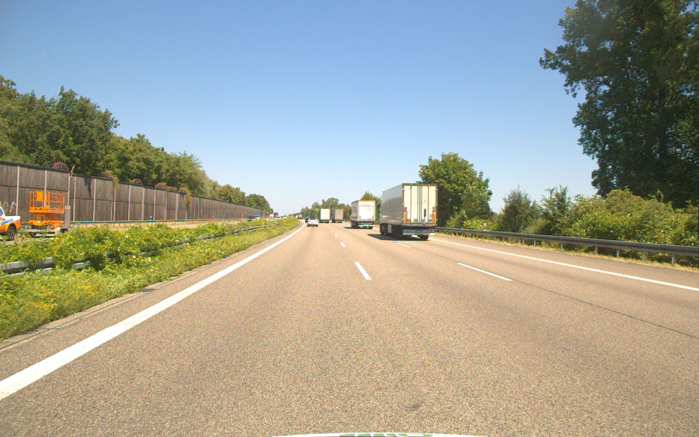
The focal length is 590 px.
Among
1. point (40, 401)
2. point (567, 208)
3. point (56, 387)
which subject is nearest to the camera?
point (40, 401)

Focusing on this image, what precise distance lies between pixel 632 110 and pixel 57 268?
60091 millimetres

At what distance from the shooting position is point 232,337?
7602 mm

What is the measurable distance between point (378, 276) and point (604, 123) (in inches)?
2167

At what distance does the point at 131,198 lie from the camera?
7799cm

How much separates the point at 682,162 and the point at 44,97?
201ft

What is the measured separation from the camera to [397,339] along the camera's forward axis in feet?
24.3

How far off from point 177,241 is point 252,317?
11.7 meters

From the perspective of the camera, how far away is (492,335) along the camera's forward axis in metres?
7.68

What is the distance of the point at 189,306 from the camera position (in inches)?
395

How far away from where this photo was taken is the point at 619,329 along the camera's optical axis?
8387 mm

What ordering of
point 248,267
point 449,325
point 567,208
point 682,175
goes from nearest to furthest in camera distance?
point 449,325
point 248,267
point 567,208
point 682,175

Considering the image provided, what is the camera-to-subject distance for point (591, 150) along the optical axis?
212 feet

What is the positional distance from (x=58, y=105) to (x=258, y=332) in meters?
63.5

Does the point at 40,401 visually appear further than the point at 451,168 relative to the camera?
No

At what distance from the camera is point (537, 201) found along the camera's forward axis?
39507 millimetres

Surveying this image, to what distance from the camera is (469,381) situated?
5.56 m

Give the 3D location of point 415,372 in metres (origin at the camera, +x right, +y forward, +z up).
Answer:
(0.60, 5.85, -1.50)

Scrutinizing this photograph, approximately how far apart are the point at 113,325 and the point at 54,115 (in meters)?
62.7

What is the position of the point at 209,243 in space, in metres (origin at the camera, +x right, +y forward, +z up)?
(-5.78, 23.27, -1.09)

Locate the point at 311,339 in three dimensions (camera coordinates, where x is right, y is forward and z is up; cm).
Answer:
(-55, 735, -149)

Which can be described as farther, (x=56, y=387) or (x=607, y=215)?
(x=607, y=215)

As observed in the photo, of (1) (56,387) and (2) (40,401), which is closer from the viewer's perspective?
(2) (40,401)
